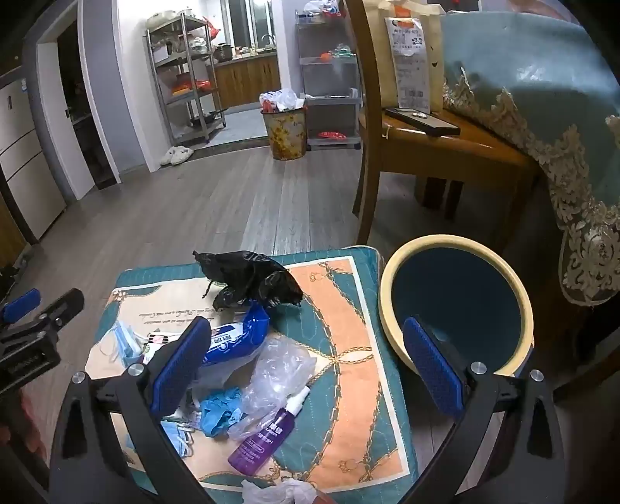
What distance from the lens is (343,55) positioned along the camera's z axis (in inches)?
36.17

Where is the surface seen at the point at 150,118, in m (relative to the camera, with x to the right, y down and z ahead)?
(-1.239, -1.074, 1.359)

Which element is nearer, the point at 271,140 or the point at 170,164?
the point at 271,140

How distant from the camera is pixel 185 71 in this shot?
1.706 m

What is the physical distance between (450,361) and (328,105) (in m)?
1.516

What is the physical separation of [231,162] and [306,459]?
58.54 inches

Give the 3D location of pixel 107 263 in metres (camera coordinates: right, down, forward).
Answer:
(-0.909, 0.043, 0.800)

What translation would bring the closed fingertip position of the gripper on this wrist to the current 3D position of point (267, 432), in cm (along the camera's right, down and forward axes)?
(-4.2, 14.6, 6.2)

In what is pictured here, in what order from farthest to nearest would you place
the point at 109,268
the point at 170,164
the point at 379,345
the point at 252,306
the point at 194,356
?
the point at 170,164 > the point at 109,268 > the point at 379,345 > the point at 252,306 > the point at 194,356

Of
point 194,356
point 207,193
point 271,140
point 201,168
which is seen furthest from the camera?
point 201,168

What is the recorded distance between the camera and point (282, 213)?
905mm

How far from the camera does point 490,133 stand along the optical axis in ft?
1.156

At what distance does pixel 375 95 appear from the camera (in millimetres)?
307

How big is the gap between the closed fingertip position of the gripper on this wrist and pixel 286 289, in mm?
155

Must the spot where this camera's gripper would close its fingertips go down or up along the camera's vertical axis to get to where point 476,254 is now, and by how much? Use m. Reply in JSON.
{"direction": "up", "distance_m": 0.036}

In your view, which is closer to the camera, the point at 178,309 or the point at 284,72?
the point at 178,309

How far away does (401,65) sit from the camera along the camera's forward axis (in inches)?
14.25

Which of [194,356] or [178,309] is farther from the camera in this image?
[178,309]

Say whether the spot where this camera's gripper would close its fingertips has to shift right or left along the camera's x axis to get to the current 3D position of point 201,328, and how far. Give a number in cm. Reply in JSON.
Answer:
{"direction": "left", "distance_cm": 4.7}

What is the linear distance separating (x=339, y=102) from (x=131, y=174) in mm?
1703

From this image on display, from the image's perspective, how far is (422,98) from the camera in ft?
1.327

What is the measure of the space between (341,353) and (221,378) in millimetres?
148

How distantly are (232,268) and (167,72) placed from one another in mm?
2370

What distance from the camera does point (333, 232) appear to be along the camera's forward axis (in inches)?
31.55

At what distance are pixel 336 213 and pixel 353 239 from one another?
0.155 meters

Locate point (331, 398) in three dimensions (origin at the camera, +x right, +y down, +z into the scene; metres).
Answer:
(0.028, 0.167, 0.239)

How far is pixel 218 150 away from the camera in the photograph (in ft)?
5.191
